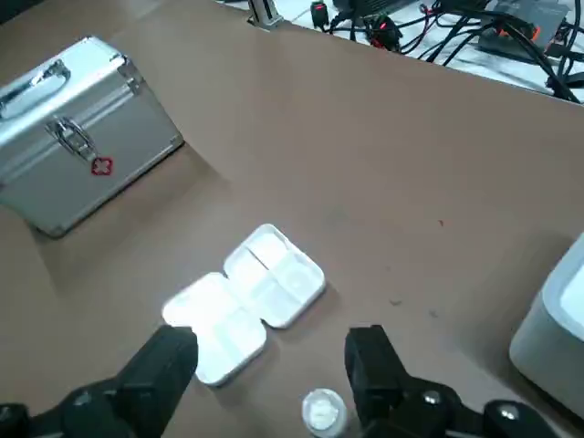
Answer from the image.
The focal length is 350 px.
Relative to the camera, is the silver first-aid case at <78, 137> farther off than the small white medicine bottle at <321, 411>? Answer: Yes.
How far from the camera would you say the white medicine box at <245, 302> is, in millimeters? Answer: It's 365 mm away.
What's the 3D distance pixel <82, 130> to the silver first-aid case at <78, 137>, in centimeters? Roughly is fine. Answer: About 1 cm, straight-line.
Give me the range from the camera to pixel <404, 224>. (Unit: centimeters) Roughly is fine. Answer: It's about 38 cm away.
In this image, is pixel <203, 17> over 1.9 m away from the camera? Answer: No.
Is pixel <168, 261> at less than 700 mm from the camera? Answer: Yes.
